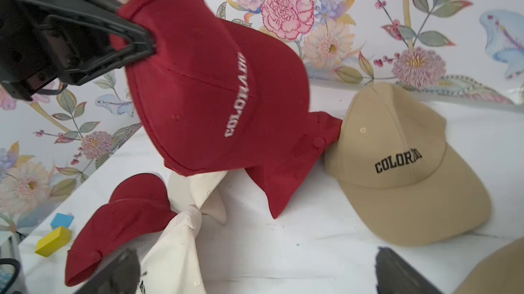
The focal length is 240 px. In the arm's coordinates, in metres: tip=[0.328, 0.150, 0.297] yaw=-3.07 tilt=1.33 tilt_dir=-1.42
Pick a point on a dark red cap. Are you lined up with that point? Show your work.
Dark red cap: at (218, 86)
Going straight down, the gripper lands: below the picture
Error right in the picture ≈ -0.027 m
Error up in the picture ≈ 0.113 m
Picture right, in the arm's axes = (cos(yaw), sin(yaw)) = (cos(-3.07), sin(-3.07)) = (-0.997, -0.072)
Picture up, in the arm's axes = (-sin(yaw), cos(yaw)) = (0.072, -0.997)
Move = error right × picture right + error up × picture up = -0.027 × (-0.997, -0.072) + 0.113 × (0.072, -0.997) = (0.035, -0.111) m
New position = tip + move = (0.328, 0.150) + (0.035, -0.111) = (0.363, 0.039) m
Length of the move = √(0.035² + (-0.111)²) = 0.116 m
Lined up (within 0.02 m)? 0.116 ≥ 0.02, so no
